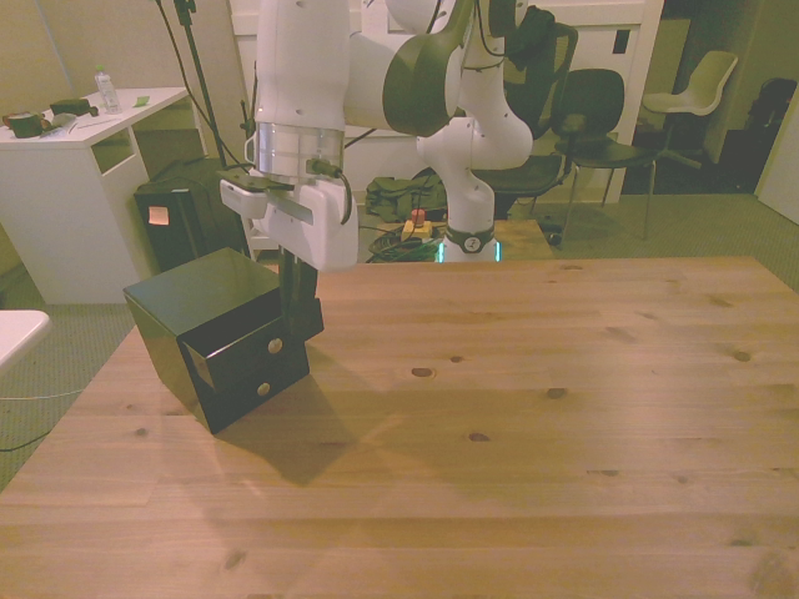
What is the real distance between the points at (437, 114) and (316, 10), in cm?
14.4
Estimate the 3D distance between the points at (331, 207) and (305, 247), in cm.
5.9
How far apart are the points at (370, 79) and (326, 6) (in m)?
0.079
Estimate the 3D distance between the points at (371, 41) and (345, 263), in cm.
22.8
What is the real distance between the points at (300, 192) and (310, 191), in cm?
2.1
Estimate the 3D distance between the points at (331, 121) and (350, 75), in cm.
6.8
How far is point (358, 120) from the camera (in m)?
0.519
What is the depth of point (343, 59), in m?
0.444
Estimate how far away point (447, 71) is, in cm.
46.8
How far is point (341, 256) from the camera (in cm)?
44.1
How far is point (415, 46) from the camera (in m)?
0.463
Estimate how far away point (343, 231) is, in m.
0.436
